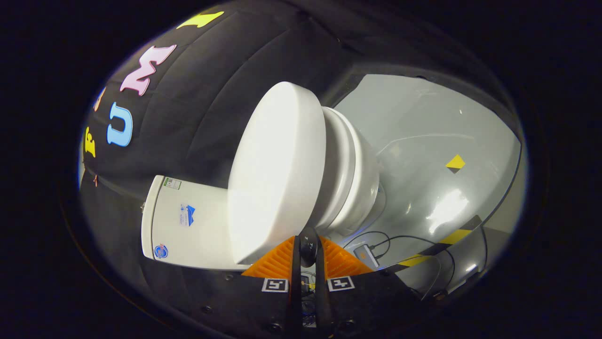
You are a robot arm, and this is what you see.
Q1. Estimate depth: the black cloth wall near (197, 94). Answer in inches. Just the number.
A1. 20.9

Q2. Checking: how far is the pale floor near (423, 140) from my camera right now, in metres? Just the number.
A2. 0.445

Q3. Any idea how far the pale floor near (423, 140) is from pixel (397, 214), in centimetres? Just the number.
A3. 34.1

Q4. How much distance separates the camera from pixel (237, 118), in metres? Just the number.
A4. 0.775

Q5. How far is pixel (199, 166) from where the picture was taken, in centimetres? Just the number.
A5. 86.8

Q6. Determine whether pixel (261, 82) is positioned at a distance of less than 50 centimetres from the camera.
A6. No

